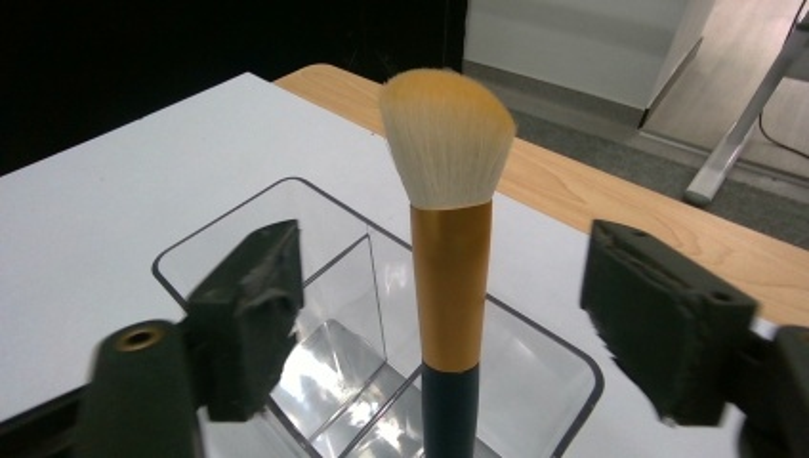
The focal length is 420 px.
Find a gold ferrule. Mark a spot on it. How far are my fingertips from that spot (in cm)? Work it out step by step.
Where the fingertips would meet: at (436, 252), depth ~ 11.2 cm
Gold ferrule: at (451, 231), depth ~ 10.0 cm
Ahead = object depth - fingertip depth = 10.0 - 11.2 = -1.2 cm
Right of the fingertips ~ 0.3 cm
Down from the fingertips ~ -0.6 cm
Distance = sqrt(ahead**2 + right**2 + down**2) = sqrt((-1.2)**2 + 0.3**2 + (-0.6)**2) = 1.4 cm
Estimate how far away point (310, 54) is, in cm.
103.9
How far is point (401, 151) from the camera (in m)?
0.095
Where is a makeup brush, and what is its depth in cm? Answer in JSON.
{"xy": [447, 121], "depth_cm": 8.9}
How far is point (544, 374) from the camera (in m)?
0.123
